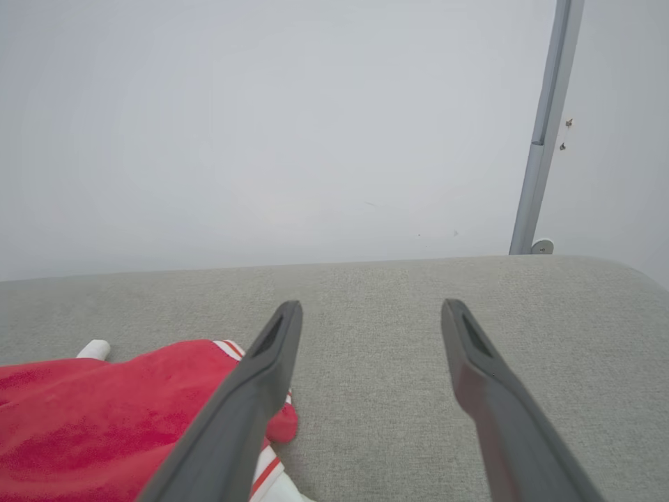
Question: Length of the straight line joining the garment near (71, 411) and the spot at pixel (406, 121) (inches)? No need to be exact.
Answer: It comes to 20 inches.

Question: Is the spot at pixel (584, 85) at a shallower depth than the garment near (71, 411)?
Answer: no

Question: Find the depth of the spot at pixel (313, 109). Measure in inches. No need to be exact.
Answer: 20 inches, roughly.

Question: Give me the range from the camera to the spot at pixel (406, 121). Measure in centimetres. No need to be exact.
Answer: Around 52 centimetres.

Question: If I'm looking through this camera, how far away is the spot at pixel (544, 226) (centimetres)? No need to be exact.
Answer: Around 64 centimetres.

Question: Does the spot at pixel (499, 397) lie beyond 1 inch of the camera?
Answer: yes

